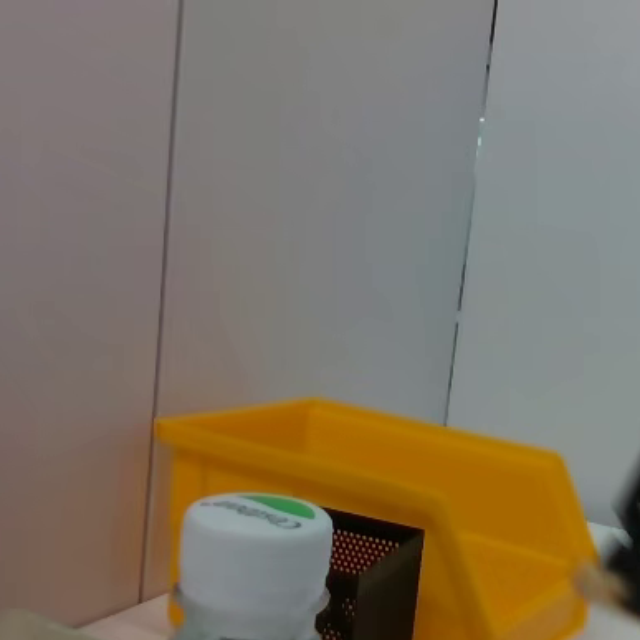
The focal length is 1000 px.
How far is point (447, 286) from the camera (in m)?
0.92
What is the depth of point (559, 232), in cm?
91.0
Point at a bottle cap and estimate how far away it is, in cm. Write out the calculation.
Location: (255, 549)
Edge pixels: (180, 551), (329, 558)
Apparent span = √((329 − 180)² + (558 − 551)²) = 149 px
Actual span ≈ 3.1 cm
Depth = focal length × actual span / apparent span = 1000 × 3.1 / 149 = 20.8 cm
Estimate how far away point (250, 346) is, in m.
0.66
